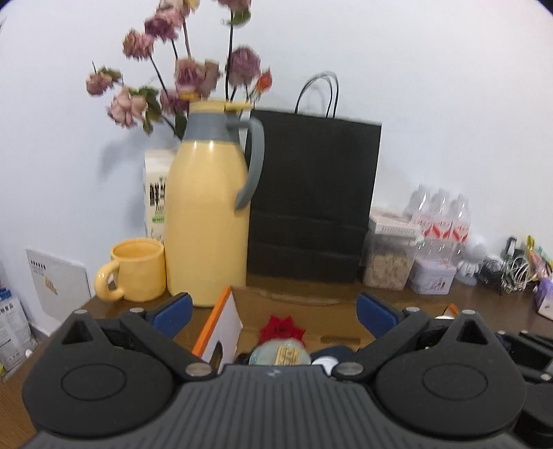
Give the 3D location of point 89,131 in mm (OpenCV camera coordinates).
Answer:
(-551, -296, 580)

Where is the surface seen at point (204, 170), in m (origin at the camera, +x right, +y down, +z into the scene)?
(-0.097, -0.083, 0.342)

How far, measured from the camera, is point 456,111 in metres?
0.49

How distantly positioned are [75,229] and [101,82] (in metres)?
0.53

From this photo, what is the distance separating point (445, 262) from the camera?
516mm

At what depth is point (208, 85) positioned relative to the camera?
36.4cm

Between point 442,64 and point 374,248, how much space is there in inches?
20.74

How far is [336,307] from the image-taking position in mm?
325

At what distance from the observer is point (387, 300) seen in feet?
1.54

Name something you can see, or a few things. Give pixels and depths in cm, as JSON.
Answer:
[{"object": "round greenish jar", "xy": [280, 354], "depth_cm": 21.6}, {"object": "yellow mug", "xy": [136, 273], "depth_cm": 35.7}, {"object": "yellow thermos jug", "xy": [207, 221], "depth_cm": 35.6}, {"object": "milk carton", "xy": [155, 193], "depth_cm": 43.2}, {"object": "black paper bag", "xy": [311, 197], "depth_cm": 48.7}]

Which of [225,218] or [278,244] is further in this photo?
[278,244]

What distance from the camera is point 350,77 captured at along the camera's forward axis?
0.51 metres

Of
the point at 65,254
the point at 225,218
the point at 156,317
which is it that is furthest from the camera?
the point at 65,254

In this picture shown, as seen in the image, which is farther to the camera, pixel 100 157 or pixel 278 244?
pixel 100 157

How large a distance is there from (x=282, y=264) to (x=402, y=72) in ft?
1.78

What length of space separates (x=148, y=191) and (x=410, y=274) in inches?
22.50

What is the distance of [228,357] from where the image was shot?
0.894 feet

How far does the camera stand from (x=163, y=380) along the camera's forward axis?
2.01 inches
